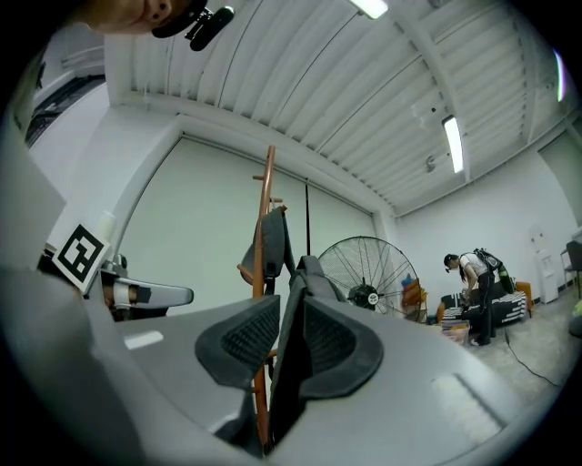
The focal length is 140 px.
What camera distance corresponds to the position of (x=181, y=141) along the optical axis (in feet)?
3.679

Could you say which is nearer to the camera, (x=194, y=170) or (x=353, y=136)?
(x=194, y=170)

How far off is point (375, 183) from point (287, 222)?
1.938 meters

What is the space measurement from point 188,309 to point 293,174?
185.1 cm

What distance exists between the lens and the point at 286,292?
124.2 centimetres

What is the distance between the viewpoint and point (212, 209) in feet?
3.664

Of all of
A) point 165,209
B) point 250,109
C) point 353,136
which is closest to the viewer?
point 165,209

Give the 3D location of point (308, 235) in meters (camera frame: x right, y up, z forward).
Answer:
(0.189, -0.065, 1.609)

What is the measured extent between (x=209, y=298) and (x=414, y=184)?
357.3 cm

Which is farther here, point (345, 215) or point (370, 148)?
point (345, 215)

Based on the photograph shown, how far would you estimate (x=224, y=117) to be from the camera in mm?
1203

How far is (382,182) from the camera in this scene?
7.297 ft

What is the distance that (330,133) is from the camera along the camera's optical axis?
1.523 meters

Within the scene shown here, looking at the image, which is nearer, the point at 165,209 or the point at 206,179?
the point at 165,209

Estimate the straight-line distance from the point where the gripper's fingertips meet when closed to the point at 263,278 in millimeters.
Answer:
278

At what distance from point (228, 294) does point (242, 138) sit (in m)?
1.579

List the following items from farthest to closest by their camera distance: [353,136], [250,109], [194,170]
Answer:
[353,136]
[250,109]
[194,170]

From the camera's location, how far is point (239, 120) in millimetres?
1290

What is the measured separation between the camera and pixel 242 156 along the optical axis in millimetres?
1472

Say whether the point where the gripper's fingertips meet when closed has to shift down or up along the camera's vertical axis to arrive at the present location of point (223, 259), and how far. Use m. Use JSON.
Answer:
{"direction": "down", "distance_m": 0.193}

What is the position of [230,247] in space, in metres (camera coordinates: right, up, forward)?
(-0.530, -0.148, 1.104)

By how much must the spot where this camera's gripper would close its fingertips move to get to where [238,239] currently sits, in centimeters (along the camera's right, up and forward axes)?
(-47.1, -3.6, 105.8)

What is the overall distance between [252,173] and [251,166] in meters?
0.111

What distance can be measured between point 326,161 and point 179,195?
1.900 metres

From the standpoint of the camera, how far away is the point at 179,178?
3.367ft

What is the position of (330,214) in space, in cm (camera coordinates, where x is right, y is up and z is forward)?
(55.6, 22.7, 196.9)

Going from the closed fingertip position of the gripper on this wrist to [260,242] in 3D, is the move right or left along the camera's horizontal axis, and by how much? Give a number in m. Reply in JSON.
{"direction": "left", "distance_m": 0.088}
